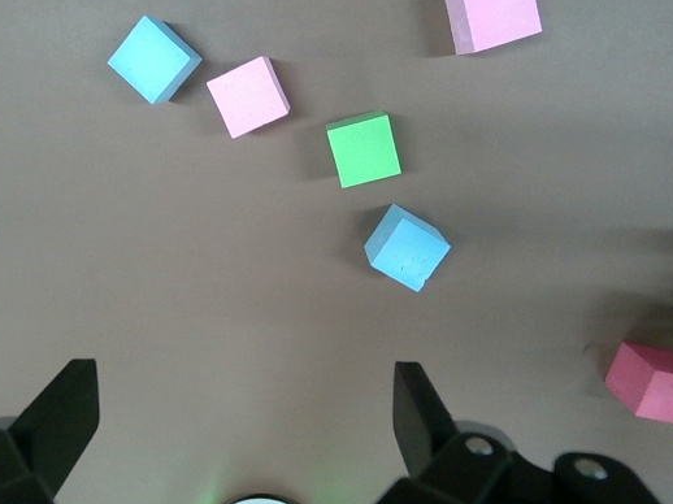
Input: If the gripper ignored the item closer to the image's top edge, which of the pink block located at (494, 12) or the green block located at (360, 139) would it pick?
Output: the green block
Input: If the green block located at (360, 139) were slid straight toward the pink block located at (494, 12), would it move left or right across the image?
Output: right
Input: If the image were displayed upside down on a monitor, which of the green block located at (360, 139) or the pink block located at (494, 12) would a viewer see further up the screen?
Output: the green block
